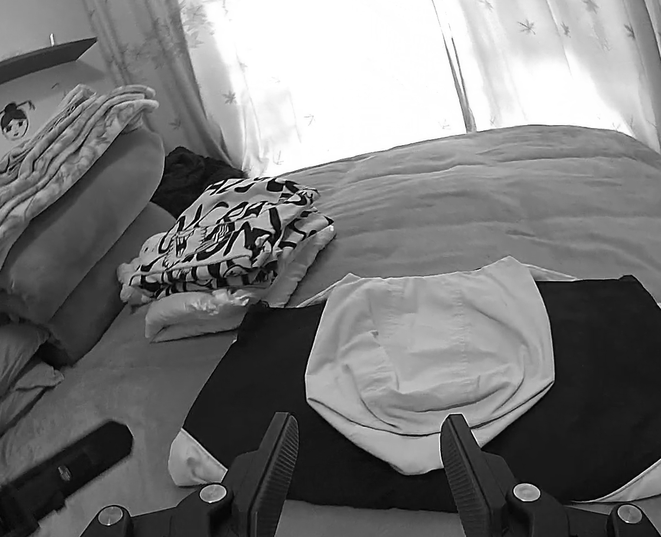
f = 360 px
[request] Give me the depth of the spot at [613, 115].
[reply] About 99.5 cm
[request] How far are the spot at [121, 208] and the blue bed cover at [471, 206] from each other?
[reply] About 98.2 cm
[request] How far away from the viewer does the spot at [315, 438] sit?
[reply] About 40.2 cm
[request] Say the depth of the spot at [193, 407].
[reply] About 50.6 cm
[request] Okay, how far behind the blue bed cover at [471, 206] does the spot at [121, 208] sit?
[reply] About 14.6 cm
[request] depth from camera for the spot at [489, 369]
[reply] About 41.0 cm
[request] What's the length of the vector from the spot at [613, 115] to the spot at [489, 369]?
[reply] About 129.7 cm
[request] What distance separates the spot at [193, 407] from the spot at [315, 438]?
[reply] About 22.2 cm
